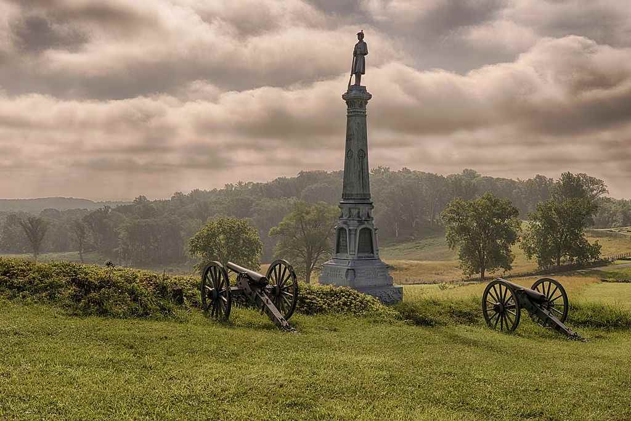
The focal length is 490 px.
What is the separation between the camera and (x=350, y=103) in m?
22.2

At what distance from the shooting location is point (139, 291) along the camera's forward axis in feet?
43.6

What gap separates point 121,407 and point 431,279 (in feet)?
155

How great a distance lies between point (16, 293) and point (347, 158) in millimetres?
13958

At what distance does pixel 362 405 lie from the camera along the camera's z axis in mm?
7961

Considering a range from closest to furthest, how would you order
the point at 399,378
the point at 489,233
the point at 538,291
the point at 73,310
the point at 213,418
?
the point at 213,418, the point at 399,378, the point at 73,310, the point at 538,291, the point at 489,233

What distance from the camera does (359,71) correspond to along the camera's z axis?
74.6 feet

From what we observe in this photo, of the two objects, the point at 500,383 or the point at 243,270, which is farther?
the point at 243,270

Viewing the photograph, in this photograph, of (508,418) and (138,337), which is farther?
(138,337)

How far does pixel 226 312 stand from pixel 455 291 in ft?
55.6

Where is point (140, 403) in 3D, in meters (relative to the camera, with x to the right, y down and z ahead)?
(-2.70, 2.97, 7.59)

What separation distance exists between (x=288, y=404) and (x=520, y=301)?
9.76m

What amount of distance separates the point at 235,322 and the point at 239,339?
184 cm

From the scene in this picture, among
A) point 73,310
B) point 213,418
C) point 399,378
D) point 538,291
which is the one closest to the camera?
point 213,418

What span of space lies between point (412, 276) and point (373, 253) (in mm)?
33670

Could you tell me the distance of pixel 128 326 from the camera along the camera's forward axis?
36.6ft

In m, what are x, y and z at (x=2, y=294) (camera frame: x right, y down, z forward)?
(-8.10, 2.18, 12.75)

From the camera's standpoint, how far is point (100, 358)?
912 cm

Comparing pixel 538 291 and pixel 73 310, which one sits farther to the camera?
pixel 538 291

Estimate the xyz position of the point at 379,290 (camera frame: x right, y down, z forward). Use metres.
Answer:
(2.79, 3.51, 21.59)

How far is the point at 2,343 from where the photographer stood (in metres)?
9.47

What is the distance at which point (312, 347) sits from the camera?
36.5 feet

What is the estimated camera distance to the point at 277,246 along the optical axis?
5406cm
